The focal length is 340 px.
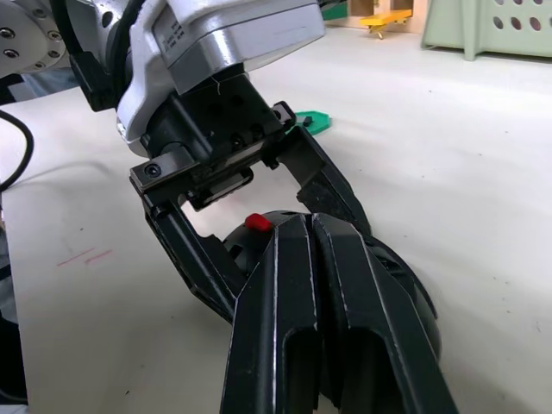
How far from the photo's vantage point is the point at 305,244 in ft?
0.239

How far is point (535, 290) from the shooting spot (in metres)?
0.139

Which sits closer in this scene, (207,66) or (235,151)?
(207,66)

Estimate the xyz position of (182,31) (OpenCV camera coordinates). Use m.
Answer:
(-0.027, -0.051, 0.099)

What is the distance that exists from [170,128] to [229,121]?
0.025 m

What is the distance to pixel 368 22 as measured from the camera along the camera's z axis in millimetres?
526

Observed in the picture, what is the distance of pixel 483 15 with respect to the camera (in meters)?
0.375

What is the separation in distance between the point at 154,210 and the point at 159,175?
14 mm

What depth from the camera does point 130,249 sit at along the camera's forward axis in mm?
204

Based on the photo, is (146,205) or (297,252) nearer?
(297,252)

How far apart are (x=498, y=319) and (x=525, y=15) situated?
371 millimetres

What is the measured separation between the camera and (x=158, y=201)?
0.129 metres

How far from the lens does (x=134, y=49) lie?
123 millimetres

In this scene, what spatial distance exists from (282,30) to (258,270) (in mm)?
72

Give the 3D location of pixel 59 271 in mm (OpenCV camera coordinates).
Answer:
(-127, 39, 199)

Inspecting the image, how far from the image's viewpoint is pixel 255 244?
152 millimetres

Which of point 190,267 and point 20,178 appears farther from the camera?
point 20,178

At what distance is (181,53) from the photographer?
10.5cm

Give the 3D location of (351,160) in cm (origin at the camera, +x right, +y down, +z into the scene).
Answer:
(5.6, -3.2, 24.7)

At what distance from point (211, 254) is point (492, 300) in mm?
116

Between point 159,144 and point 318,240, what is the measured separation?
0.094m

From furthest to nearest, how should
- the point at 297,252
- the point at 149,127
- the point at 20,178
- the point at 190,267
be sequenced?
the point at 20,178 > the point at 149,127 > the point at 190,267 > the point at 297,252

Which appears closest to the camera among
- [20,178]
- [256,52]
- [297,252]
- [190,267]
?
[297,252]
